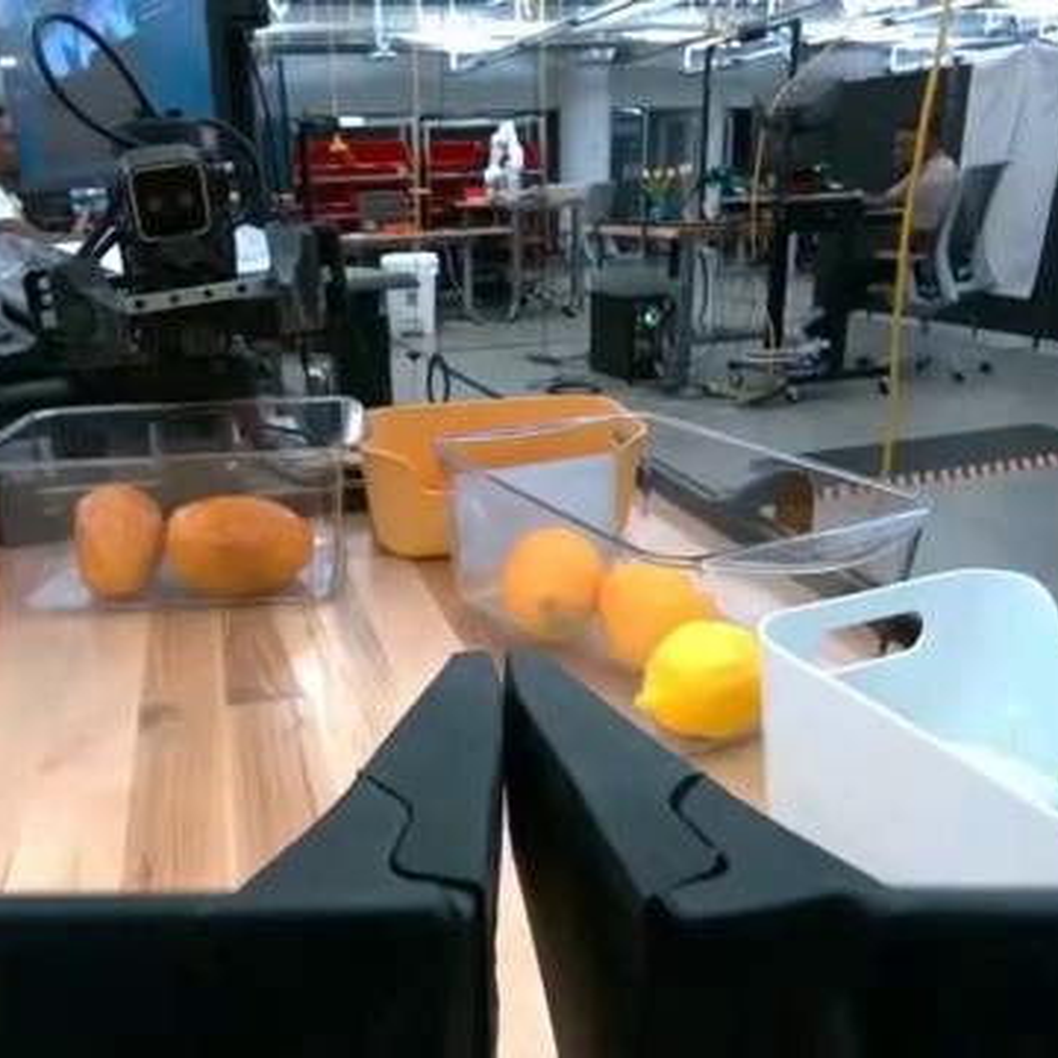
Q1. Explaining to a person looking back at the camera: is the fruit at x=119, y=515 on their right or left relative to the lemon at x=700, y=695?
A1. right

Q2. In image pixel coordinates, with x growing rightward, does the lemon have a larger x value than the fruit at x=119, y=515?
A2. yes

